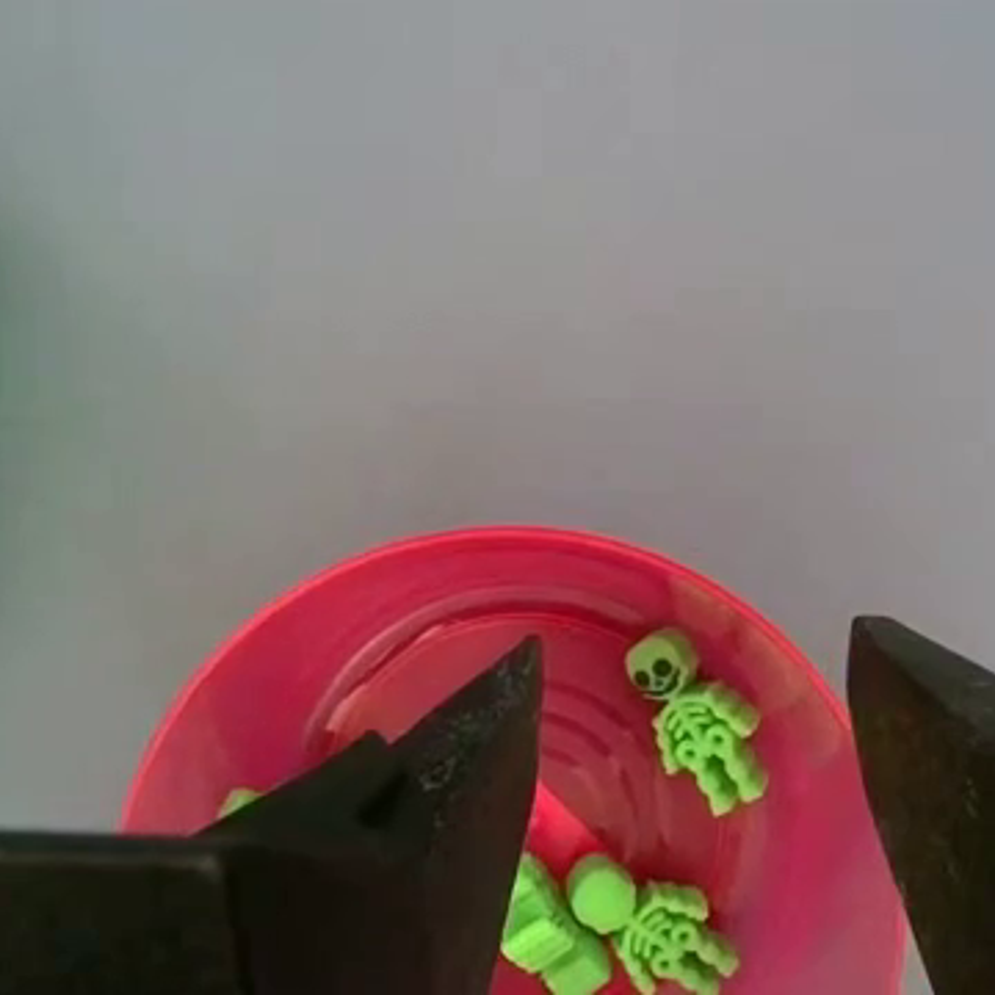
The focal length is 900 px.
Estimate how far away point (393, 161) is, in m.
0.175
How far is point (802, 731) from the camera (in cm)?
14.8
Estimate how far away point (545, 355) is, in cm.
17.7
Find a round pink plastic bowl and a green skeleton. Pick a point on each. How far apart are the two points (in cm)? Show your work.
Round pink plastic bowl: pixel (393, 626), depth ≈ 16.6 cm
Green skeleton: pixel (706, 722), depth ≈ 15.8 cm
Gap in the image plane ≈ 5.9 cm
Depth gap = 16.6 - 15.8 = 0.8 cm
Distance = sqrt(gap in the image plane^2 + depth gap^2) = sqrt(5.9^2 + 0.8^2) = 6.0 cm
